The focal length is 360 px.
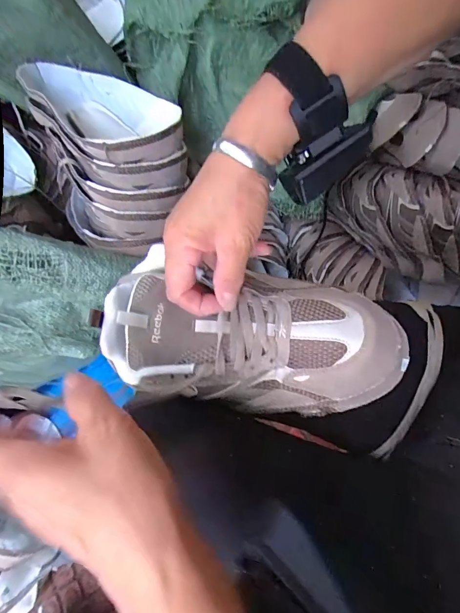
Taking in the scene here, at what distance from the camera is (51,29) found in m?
0.548

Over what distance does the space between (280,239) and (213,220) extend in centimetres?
50.7

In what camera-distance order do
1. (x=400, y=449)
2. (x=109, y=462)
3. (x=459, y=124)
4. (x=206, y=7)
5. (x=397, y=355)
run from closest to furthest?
(x=109, y=462), (x=397, y=355), (x=400, y=449), (x=459, y=124), (x=206, y=7)

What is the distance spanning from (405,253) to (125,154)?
0.491 metres

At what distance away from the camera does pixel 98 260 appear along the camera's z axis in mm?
473

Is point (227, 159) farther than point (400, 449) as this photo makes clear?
No

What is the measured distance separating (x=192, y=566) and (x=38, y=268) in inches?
15.57

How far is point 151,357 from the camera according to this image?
0.288 meters

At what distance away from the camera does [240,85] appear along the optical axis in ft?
2.192

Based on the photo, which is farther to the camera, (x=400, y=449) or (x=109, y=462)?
(x=400, y=449)

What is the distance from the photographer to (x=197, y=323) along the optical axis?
294 mm

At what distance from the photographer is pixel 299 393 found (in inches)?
11.98

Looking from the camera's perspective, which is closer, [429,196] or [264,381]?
[264,381]

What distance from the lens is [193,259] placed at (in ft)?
0.851

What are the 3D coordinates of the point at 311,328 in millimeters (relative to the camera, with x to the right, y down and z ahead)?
(64, 17, 285)

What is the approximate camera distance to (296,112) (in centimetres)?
22.4

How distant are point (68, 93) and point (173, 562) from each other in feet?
2.072

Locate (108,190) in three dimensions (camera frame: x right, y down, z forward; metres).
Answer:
(-0.161, -0.154, 0.483)

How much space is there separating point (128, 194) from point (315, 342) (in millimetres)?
344

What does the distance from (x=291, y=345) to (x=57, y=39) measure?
0.602 m

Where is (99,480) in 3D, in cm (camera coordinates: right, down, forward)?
(-5.9, 7.8, 16.4)

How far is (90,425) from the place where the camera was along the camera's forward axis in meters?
0.184

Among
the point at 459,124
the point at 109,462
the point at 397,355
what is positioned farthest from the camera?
the point at 459,124
